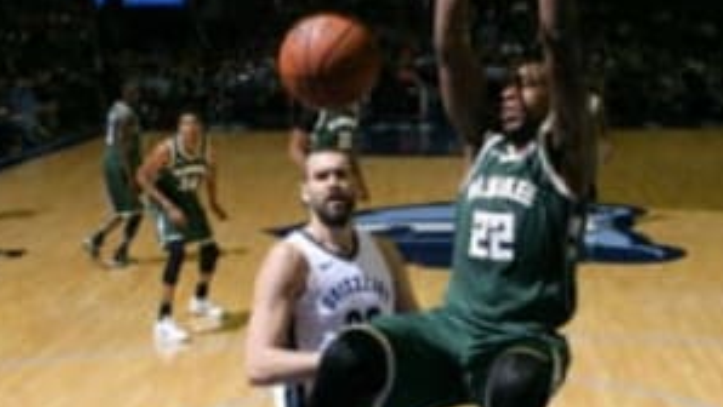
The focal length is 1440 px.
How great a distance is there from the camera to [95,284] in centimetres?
1314

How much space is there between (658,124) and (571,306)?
82.8 ft

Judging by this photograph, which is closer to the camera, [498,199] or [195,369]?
[498,199]

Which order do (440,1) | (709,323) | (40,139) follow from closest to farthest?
(440,1) → (709,323) → (40,139)

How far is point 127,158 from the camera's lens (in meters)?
12.9

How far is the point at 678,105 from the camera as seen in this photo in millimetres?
29187

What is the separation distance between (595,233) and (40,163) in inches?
419

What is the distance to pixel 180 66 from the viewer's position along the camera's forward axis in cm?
3209

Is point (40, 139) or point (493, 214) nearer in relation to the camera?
point (493, 214)

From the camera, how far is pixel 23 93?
25905mm

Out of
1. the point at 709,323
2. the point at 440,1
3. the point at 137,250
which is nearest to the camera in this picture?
the point at 440,1

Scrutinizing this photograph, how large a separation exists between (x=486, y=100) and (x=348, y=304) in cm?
89

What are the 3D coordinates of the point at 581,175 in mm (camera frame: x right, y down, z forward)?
(611, -78, 3977)

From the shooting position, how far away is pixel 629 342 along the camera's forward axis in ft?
35.0

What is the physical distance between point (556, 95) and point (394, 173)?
16.6 meters

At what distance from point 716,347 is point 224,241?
246 inches

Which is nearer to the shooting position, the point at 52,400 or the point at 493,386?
the point at 493,386

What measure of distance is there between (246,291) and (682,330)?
388 cm

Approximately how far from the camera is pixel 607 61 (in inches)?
1222

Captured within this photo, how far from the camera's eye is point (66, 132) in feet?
89.6

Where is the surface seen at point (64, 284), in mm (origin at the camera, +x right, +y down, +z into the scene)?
(-2664, 737, 13160)

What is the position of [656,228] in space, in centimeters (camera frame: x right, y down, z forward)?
(325, 28, 1566)

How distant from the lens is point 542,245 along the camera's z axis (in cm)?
402
